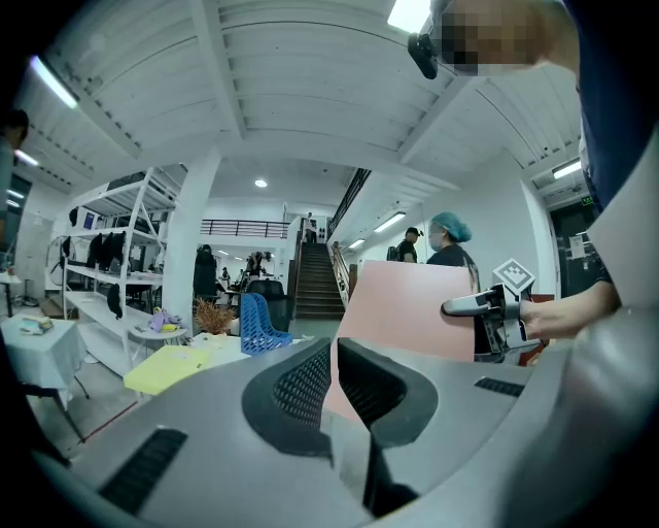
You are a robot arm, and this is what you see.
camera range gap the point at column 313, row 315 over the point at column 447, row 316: 11 feet
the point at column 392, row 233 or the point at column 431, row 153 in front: the point at column 431, row 153
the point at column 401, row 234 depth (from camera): 11 feet
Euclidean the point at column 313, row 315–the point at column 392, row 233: 9 feet
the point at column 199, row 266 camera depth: 5 feet
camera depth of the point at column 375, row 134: 5 feet
